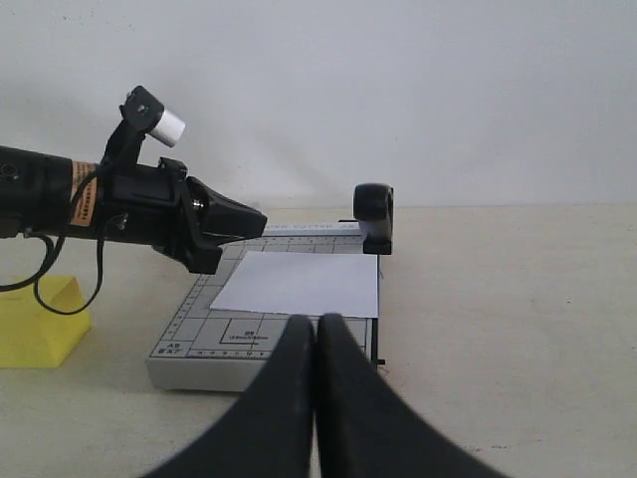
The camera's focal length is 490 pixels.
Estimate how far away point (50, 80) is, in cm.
68.2
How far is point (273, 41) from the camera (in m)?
0.617
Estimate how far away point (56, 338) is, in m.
0.438
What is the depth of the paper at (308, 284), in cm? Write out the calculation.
True size ~ 14.5 cm
Endpoints: (227, 282), (377, 286)
Apparent size = sqrt((377 - 227)**2 + (286 - 282)**2) = 150 px
Distance from the camera = focal length * true size / apparent size = 490 * 14.5 / 150 = 47.4 cm
